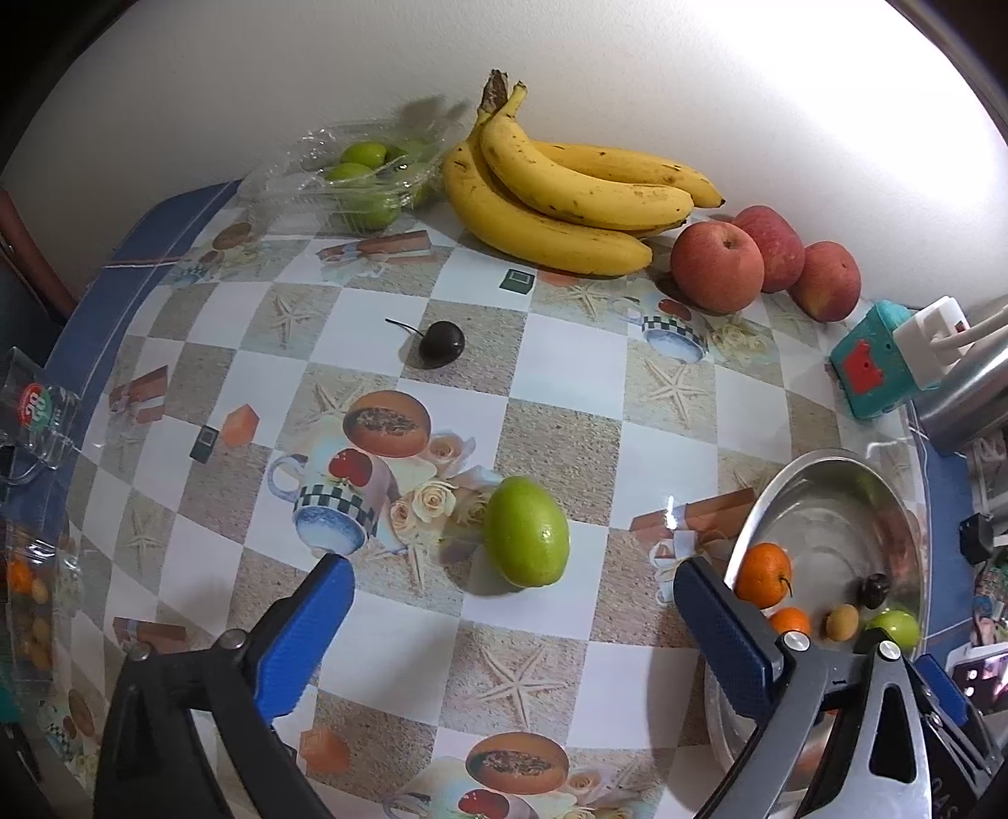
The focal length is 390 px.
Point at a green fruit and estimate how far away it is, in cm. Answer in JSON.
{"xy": [526, 535], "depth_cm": 15.8}
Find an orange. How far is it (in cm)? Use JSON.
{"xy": [764, 572], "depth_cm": 15.9}
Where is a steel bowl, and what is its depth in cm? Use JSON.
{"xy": [838, 518], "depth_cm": 19.7}
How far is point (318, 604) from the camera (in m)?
0.082
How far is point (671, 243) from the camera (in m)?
0.282
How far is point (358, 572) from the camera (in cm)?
17.9
